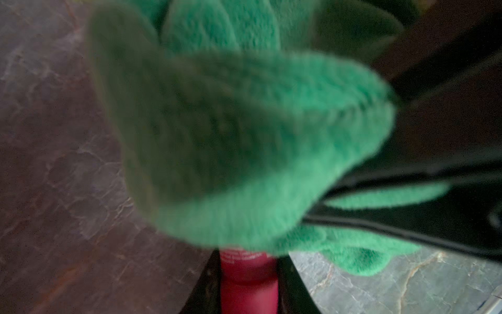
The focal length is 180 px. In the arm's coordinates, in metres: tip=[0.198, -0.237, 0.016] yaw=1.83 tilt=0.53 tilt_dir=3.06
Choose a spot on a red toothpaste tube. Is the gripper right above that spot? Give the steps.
Red toothpaste tube: at (248, 288)
Spot straight below the gripper: (249, 255)
Gap right in the image ≈ -0.006 m
Gap up in the image ≈ -0.002 m
Image right, in the arm's axes = (cos(yaw), sin(yaw)) = (cos(1.83), sin(1.83)) = (-0.256, 0.967)
Image up, in the arm's axes = (-sin(yaw), cos(yaw)) = (-0.967, -0.256)
Move = gap right * image right + gap up * image up = -0.006 * (-0.256, 0.967) + (-0.002) * (-0.967, -0.256) = (0.003, -0.005) m
Target = tip + move = (0.198, -0.237) + (0.003, -0.005) = (0.201, -0.242) m
Distance to move = sqrt(0.003^2 + (-0.005)^2) = 0.006 m
Lined up (within 0.02 m)? 0.006 < 0.02, so yes
